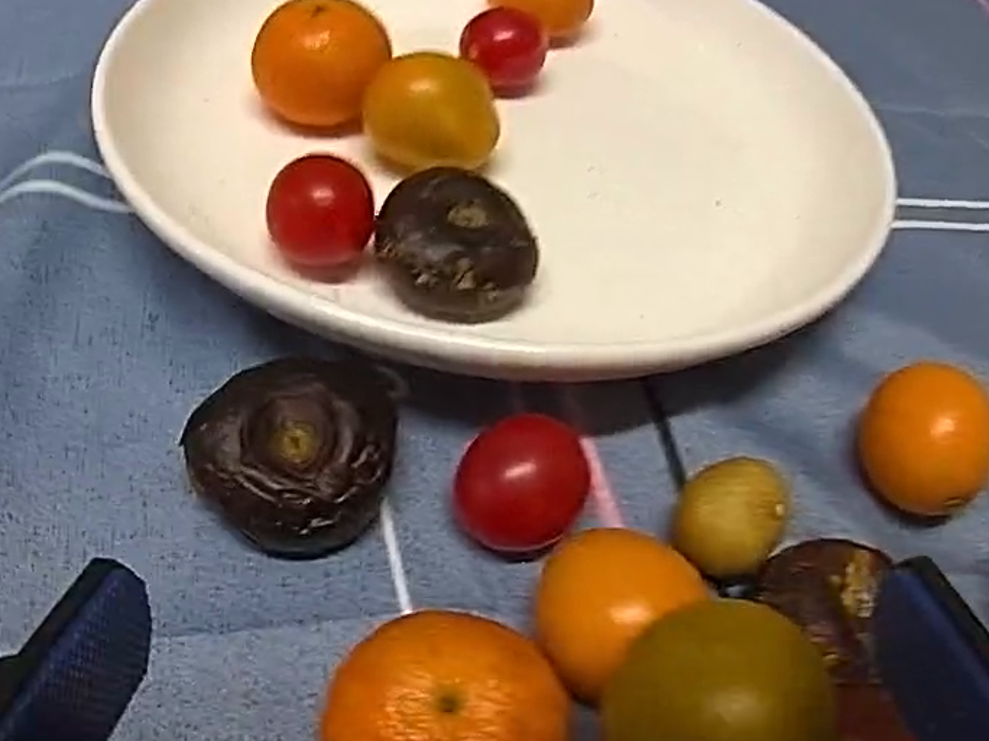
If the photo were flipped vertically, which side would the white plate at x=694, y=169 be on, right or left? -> right
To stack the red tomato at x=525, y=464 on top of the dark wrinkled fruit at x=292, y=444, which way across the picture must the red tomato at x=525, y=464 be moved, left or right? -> left
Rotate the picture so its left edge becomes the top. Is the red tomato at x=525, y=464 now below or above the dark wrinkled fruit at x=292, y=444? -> below
